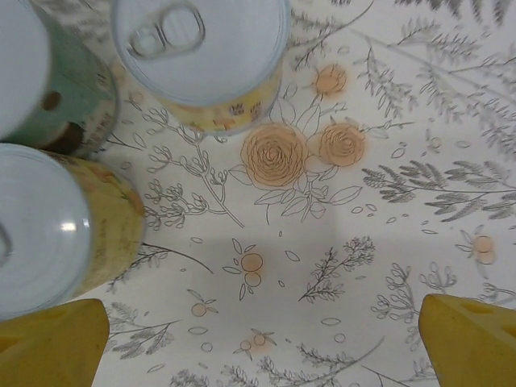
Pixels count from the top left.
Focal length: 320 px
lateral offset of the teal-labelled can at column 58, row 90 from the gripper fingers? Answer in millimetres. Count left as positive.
+90

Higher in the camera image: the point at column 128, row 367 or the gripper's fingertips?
the gripper's fingertips

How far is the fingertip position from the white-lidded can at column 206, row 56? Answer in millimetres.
102

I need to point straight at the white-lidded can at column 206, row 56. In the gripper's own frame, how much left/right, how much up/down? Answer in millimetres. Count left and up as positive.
+23, +68

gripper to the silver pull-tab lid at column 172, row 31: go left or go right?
left

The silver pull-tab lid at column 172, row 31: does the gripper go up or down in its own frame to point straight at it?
up

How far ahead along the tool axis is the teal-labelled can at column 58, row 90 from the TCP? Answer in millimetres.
76

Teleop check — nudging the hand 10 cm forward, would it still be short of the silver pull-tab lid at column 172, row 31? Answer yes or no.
no

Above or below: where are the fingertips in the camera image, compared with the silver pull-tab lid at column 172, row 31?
below

